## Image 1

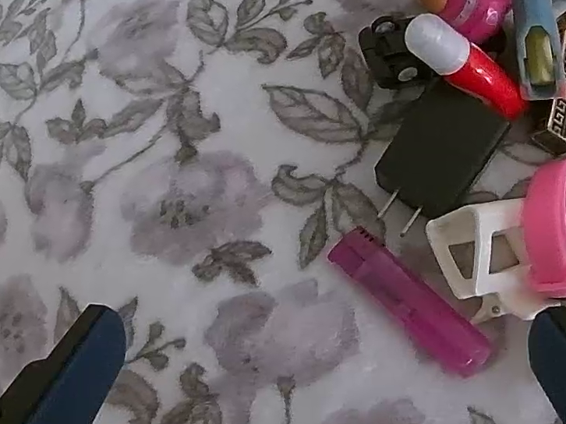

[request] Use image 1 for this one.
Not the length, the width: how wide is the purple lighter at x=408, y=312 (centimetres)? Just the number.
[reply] 2.1
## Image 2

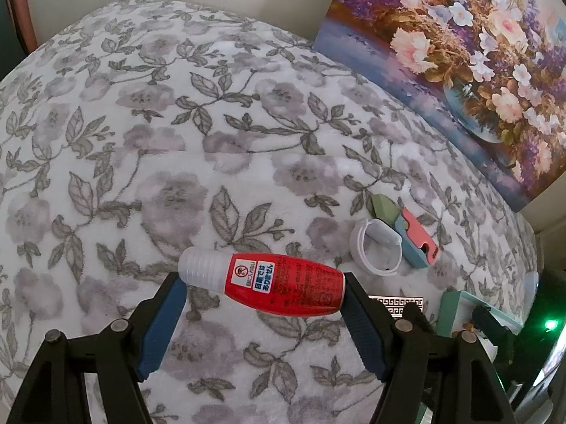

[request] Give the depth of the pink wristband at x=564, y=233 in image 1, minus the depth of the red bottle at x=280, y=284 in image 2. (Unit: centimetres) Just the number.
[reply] 6.0
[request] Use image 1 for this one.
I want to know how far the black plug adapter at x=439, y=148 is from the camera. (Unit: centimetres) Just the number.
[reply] 19.7
